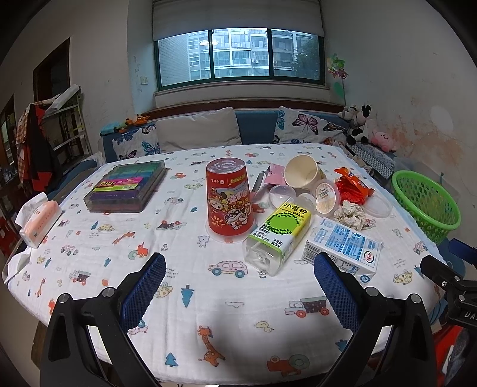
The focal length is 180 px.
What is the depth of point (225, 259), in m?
0.260
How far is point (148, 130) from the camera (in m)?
1.196
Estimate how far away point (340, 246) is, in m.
0.210
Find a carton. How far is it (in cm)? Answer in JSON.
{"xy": [343, 249], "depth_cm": 20.6}
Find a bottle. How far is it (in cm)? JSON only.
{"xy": [277, 235], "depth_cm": 23.4}
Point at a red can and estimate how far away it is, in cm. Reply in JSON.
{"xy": [230, 201], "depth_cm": 25.5}
